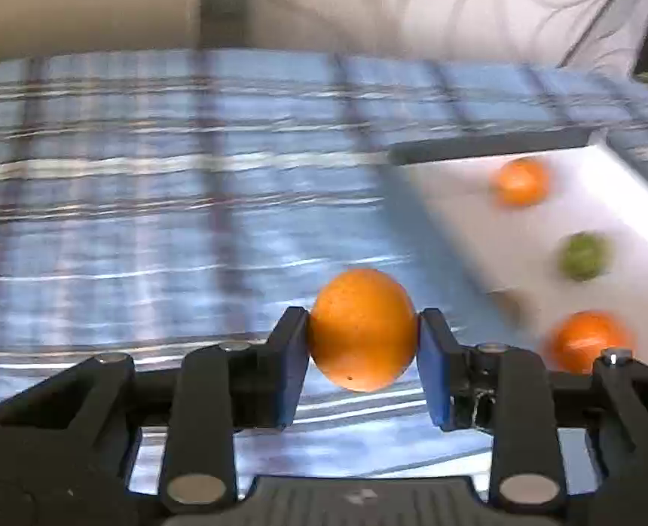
- Taking point (318, 506) as the closer one, how much farther is point (615, 286), in inches? Format: JSON
- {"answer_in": 9.0}
- What's the depth of point (362, 364) in this frame, in inches? Format: JSON
- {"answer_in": 5.6}
- In terms of distance to the camera, which is greater: point (539, 4) or point (209, 38)? Format: JSON
- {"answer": "point (539, 4)"}
- Estimate the true distance between point (615, 286) and point (127, 276). (in inches) Format: JSON
- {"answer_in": 10.4}
- From the camera's point of view, which is nearer: point (127, 276) or point (564, 190)? Format: JSON
- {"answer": "point (127, 276)"}
- Kindly provide the distance between point (362, 364) and point (564, 190). (in inches) Format: JSON
- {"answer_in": 10.6}
- Calculate the distance from point (318, 506) to point (539, 4). (in inches) Format: JSON
- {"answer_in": 25.9}
